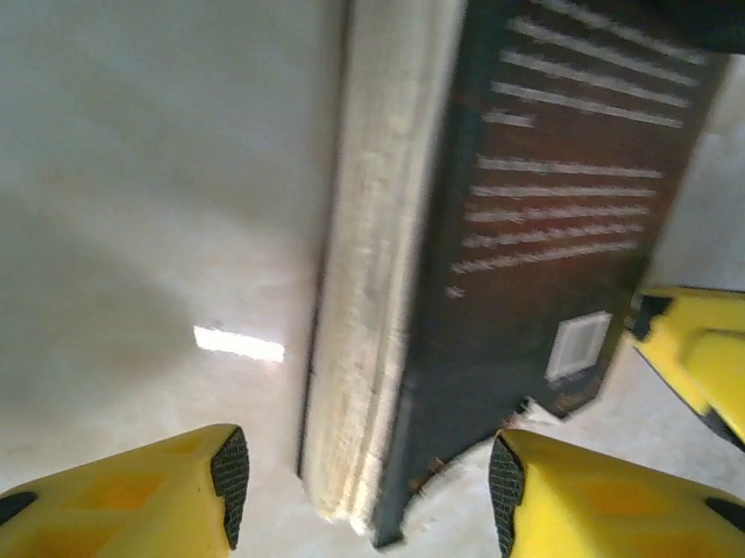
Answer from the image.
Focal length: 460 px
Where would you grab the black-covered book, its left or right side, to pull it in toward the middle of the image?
left
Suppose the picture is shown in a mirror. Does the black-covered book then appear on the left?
yes
